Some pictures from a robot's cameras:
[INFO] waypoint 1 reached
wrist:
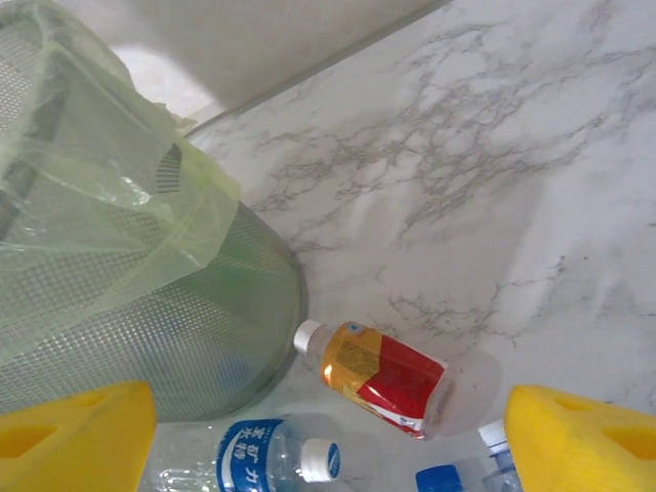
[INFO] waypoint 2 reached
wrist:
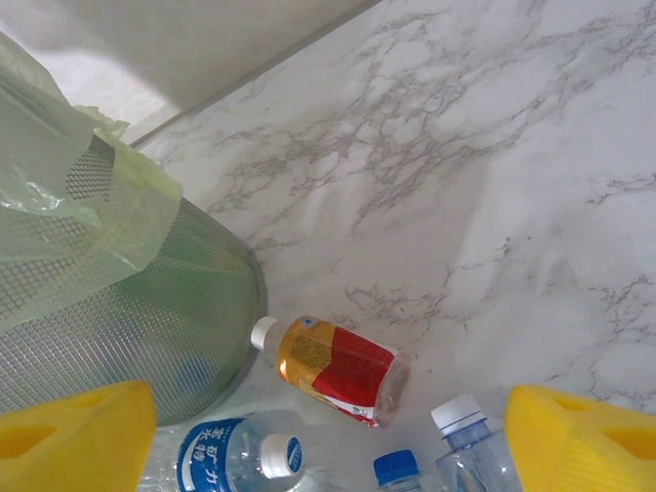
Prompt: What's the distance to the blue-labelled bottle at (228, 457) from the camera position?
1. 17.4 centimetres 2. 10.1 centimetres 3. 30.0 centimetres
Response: 3. 30.0 centimetres

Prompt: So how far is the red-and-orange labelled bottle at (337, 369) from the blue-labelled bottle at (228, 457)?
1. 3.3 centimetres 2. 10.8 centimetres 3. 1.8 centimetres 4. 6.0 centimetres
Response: 2. 10.8 centimetres

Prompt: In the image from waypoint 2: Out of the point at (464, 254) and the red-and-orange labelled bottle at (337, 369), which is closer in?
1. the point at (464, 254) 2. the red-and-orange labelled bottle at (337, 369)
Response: 2. the red-and-orange labelled bottle at (337, 369)

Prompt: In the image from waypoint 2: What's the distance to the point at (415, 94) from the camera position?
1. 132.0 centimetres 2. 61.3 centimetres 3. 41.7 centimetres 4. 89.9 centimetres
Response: 3. 41.7 centimetres

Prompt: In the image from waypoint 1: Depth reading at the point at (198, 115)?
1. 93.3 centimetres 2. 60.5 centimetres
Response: 2. 60.5 centimetres

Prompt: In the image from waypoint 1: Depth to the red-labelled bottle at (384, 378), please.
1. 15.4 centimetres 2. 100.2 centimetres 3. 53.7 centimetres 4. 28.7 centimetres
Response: 4. 28.7 centimetres

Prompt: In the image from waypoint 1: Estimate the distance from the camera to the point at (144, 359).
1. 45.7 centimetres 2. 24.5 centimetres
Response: 2. 24.5 centimetres

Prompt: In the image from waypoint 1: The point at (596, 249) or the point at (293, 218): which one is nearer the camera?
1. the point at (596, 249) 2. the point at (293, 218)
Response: 1. the point at (596, 249)

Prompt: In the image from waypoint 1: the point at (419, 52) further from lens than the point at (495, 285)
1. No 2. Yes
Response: 2. Yes

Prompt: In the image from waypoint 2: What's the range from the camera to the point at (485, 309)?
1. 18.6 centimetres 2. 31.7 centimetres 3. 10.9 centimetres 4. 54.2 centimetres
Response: 2. 31.7 centimetres

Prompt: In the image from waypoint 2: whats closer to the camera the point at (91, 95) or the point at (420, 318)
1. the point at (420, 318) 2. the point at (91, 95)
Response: 1. the point at (420, 318)

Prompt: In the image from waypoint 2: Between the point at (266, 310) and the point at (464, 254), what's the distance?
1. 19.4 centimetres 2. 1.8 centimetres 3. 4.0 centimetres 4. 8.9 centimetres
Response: 1. 19.4 centimetres

